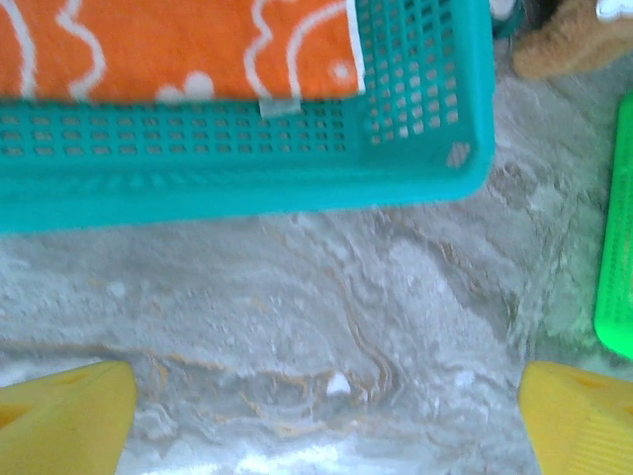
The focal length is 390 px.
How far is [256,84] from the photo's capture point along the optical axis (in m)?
0.251

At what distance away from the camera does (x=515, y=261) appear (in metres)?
0.390

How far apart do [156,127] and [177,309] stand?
12.2 cm

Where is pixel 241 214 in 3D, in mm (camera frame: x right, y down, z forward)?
(-36, -11, 175)

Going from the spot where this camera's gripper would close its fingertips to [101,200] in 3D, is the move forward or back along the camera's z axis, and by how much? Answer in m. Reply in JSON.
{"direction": "forward", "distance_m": 0.058}

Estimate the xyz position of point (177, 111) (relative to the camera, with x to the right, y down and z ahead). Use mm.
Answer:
(-96, -85, 259)

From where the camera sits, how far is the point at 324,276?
30.6cm

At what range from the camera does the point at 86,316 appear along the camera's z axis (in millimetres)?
241

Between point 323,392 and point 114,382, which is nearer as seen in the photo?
point 114,382

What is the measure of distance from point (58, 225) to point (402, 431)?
0.308m

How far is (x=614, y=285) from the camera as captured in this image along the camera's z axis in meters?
0.415

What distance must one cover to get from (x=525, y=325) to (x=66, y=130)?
429 mm

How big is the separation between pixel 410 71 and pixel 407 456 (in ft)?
1.035

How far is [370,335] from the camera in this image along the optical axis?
323mm

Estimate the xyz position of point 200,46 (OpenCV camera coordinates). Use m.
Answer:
(-0.077, -0.121, 0.243)

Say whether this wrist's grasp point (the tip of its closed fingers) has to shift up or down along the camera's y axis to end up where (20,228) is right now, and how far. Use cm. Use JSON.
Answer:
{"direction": "up", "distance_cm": 3.9}

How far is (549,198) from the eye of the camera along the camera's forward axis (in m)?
0.410

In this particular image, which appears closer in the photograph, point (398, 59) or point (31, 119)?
point (31, 119)

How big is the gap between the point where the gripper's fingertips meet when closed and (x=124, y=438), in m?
0.050

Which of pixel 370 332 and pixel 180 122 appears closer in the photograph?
pixel 180 122

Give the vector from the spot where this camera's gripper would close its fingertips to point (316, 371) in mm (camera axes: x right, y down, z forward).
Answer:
(-5, 69, 210)

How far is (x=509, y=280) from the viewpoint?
1.270 feet

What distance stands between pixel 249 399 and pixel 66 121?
221 mm

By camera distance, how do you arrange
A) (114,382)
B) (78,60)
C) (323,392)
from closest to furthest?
(114,382), (78,60), (323,392)

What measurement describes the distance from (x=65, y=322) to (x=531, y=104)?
451mm

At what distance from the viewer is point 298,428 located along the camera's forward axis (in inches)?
11.70

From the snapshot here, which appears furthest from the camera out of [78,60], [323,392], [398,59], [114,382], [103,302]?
[323,392]
